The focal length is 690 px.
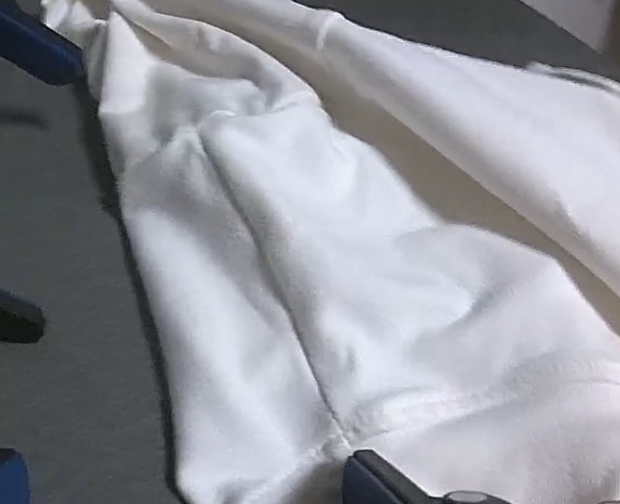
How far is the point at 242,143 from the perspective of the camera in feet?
0.648

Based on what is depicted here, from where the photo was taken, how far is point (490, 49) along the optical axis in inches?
20.74

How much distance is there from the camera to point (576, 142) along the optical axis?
0.194 meters

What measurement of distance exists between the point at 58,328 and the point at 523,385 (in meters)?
0.123

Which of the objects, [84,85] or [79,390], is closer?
[79,390]

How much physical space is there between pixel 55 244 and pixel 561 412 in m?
0.152

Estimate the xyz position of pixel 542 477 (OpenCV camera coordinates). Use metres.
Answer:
(0.052, 0.048, 0.140)

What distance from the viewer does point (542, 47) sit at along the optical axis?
0.586 meters

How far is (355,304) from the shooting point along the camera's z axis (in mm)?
171

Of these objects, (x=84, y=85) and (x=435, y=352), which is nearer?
(x=435, y=352)

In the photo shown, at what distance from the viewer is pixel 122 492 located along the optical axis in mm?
150

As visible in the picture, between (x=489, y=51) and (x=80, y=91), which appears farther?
(x=489, y=51)

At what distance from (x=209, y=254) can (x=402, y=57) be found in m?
0.085

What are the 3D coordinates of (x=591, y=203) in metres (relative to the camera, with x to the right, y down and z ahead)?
(0.076, -0.014, 0.175)

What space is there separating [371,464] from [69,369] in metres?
0.086

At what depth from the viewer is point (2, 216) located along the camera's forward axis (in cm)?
20.4

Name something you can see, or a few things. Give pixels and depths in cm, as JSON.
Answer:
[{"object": "white sweatshirt", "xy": [407, 251], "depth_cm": 18.8}]

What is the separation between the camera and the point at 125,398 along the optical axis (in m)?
0.170
